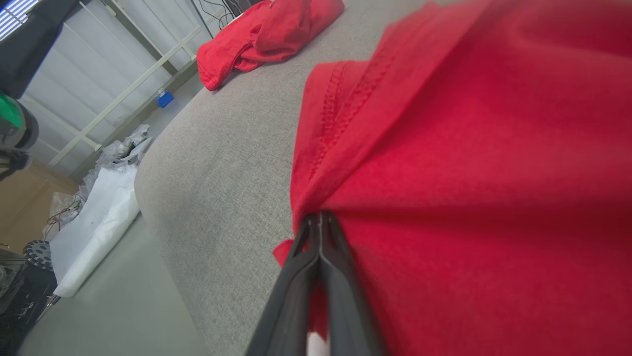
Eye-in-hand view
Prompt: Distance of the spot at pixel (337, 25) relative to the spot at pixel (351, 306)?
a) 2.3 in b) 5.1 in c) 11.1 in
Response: c) 11.1 in

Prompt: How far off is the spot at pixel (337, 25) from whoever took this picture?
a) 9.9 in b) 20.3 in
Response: a) 9.9 in

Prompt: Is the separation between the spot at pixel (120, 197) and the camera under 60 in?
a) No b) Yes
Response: b) Yes

